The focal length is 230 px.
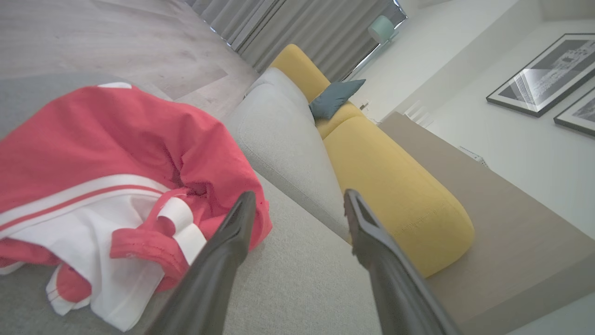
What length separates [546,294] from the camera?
0.668 metres

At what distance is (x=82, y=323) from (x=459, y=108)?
2.215 meters

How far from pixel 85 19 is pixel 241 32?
2.513 meters

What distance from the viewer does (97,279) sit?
15.1 cm

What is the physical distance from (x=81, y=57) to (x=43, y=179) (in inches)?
42.51

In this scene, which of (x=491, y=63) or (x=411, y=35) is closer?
(x=491, y=63)

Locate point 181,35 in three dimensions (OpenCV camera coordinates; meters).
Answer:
(-1.003, -1.228, 1.911)

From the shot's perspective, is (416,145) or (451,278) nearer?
(451,278)

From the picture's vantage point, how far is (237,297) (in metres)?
0.248

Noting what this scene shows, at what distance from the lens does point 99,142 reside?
175 millimetres

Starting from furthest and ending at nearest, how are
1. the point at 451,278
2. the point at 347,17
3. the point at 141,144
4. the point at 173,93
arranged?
the point at 347,17 → the point at 173,93 → the point at 451,278 → the point at 141,144

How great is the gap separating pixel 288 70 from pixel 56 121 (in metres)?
2.820

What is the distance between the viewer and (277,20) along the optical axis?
315.6 centimetres

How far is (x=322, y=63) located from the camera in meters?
3.474

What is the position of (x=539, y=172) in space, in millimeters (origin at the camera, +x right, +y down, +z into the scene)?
(1173, -28, 1049)

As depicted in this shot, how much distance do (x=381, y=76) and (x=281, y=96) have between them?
1.683 metres

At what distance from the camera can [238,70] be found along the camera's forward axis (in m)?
2.615

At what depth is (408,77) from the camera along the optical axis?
204.7 centimetres

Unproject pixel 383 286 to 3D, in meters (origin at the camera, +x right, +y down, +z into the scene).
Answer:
(0.024, 0.031, 0.065)

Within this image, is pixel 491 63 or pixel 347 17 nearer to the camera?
pixel 491 63

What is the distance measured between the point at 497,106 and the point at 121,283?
2.043 meters

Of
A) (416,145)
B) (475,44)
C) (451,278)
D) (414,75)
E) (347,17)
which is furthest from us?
(347,17)

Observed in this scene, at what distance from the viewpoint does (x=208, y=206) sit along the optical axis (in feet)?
0.754
